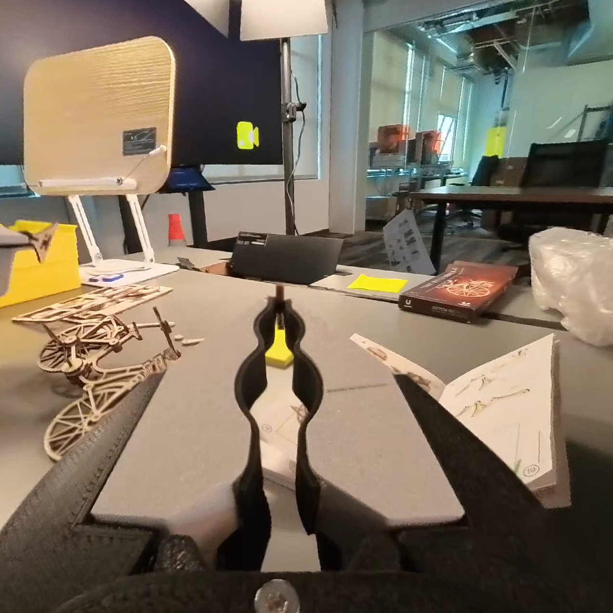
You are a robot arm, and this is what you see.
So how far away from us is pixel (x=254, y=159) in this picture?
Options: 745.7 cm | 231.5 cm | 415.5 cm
231.5 cm
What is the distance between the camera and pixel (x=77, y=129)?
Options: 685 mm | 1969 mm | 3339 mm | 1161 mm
685 mm
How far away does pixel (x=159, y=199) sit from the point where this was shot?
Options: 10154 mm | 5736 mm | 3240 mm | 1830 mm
3240 mm
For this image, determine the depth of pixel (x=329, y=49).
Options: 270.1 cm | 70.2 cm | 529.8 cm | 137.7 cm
529.8 cm
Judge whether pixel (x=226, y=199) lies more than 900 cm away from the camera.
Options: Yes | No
No
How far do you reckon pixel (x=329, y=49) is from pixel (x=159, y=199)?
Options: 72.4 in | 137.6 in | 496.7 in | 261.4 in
137.6 in
